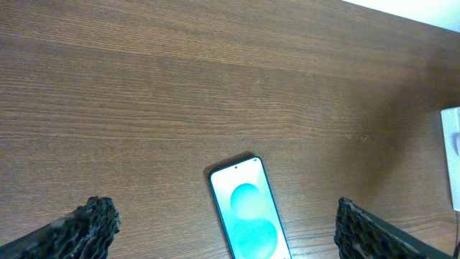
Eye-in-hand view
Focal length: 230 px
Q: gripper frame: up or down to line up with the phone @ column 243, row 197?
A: It's down in the gripper's frame.
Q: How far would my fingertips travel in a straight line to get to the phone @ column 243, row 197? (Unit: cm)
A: 20.9 centimetres in a straight line.
